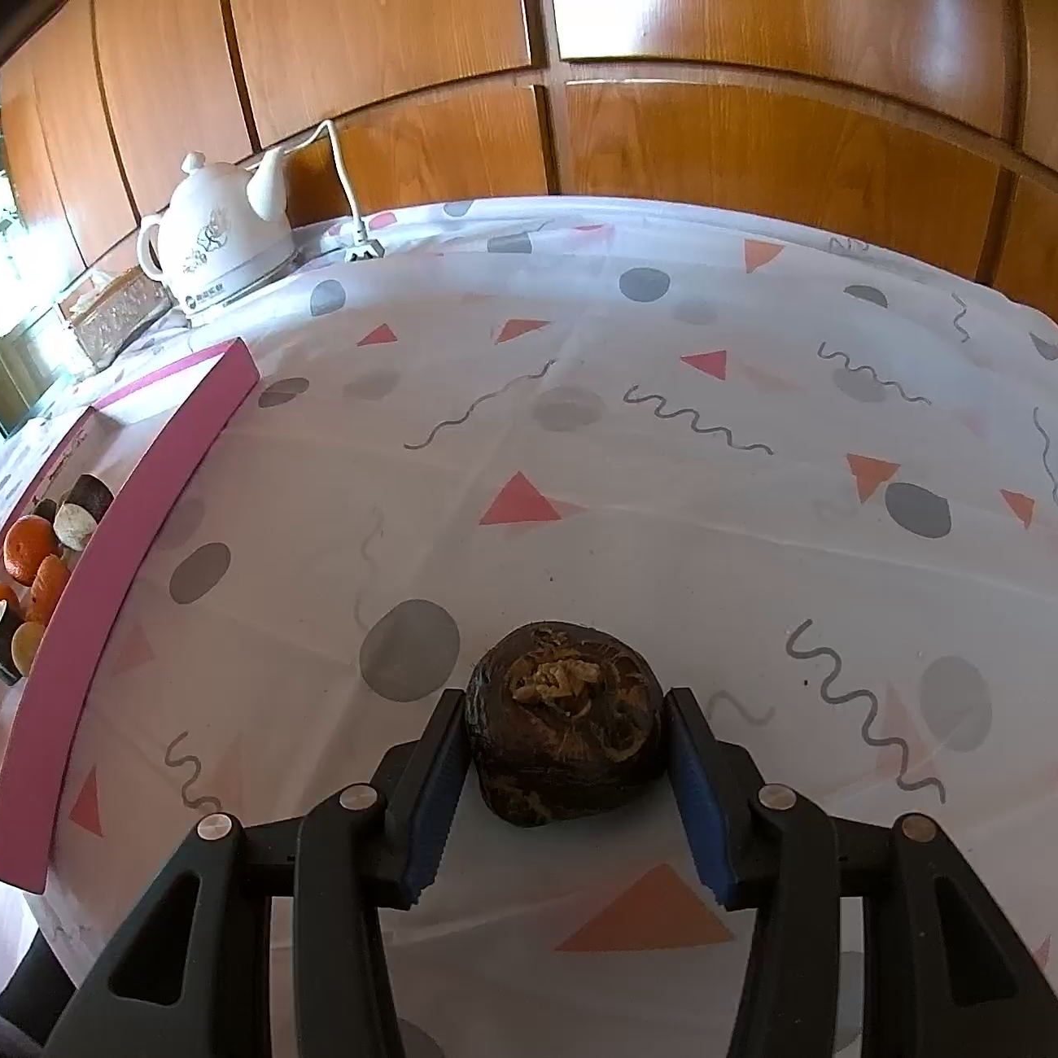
> How much distance separates the camera from the dark brown wrinkled fruit?
A. 4.0 inches B. 2.6 inches C. 6.0 inches D. 1.8 inches
A
> Could you tell me the width of the dark brown wrinkled fruit?
A. 1.2 inches B. 1.7 inches
B
